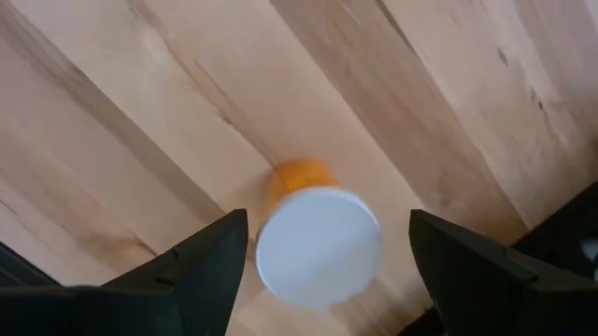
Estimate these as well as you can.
What's the left/right, up/down, in/out move that gets the jaws onto the white cap (cm)? Left 0.5 cm, down 0.9 cm and back 0.7 cm.
